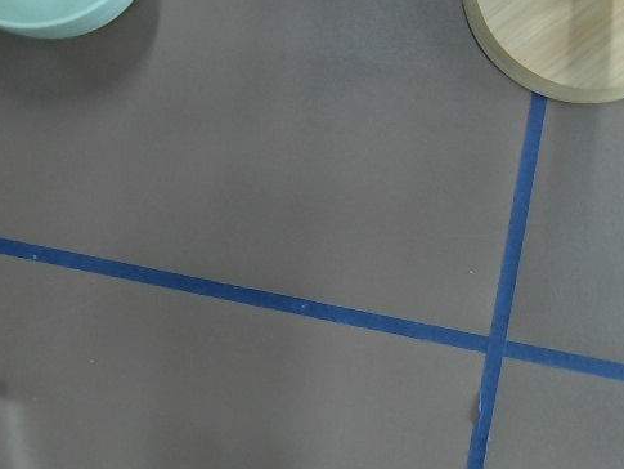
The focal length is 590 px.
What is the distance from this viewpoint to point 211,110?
379 millimetres

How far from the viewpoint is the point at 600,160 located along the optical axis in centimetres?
37.4

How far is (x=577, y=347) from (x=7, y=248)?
14.07 inches

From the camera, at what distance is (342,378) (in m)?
0.361

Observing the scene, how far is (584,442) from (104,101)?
1.193 ft

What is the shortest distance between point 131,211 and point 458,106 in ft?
0.710

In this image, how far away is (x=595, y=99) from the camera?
0.372 metres

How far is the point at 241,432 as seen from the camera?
1.176 ft

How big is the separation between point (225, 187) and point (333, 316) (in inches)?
4.13

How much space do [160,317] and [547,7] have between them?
1.002 feet

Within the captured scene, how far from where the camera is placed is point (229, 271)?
36.8 cm

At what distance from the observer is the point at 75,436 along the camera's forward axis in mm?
359

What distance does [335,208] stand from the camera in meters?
0.372

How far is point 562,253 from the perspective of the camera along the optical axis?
0.369 metres

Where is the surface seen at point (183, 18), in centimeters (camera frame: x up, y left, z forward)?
(13.9, 8.3, 38.5)

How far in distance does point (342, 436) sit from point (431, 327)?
0.278 feet

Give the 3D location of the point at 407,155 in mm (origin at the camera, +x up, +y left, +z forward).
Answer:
(50, -60, 375)

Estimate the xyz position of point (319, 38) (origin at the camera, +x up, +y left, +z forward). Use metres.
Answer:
(0.126, -0.005, 0.384)
